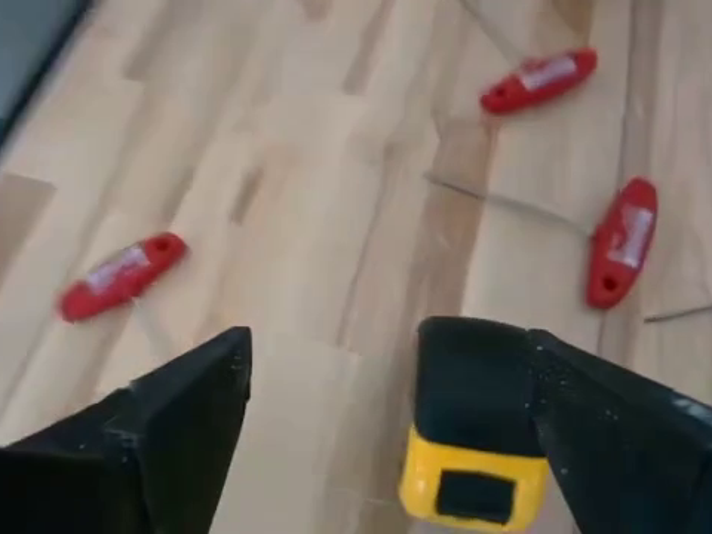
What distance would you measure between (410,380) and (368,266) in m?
0.066

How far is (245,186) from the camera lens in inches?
11.58

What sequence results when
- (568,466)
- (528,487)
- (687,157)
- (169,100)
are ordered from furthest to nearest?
(169,100)
(687,157)
(528,487)
(568,466)

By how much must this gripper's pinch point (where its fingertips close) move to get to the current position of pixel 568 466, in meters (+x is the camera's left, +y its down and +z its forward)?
(-0.031, 0.017, -0.023)

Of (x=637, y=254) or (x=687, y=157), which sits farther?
(x=687, y=157)

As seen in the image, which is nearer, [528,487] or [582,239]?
[528,487]

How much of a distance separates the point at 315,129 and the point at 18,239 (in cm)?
19.9

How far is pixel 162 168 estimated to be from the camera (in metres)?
0.303

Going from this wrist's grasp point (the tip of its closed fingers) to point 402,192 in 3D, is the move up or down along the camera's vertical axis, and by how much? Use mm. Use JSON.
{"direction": "up", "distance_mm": 63}

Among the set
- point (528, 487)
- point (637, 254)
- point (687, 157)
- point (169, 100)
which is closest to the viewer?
point (528, 487)

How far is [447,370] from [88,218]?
0.239 meters

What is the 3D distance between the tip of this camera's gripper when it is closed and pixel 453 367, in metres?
0.088

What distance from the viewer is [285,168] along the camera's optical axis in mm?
297

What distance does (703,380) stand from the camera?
9.30 inches

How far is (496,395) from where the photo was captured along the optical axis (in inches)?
7.16

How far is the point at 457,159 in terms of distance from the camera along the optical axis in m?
0.291

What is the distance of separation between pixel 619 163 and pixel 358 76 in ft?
0.560

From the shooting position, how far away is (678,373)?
238mm

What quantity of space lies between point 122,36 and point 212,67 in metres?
0.083

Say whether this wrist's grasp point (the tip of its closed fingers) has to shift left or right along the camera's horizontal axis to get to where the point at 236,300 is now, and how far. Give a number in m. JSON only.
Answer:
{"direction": "left", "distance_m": 0.074}

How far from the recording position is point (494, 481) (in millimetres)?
173

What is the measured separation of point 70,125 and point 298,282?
0.669 feet

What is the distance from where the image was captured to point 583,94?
0.303 meters

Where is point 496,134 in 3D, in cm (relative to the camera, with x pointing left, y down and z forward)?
(-8.6, -8.1, 29.6)

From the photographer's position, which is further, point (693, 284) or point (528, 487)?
point (693, 284)

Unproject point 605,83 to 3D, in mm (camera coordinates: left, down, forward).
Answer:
(-157, -115, 304)

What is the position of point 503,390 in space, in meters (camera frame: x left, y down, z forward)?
(-0.056, 0.047, 0.183)
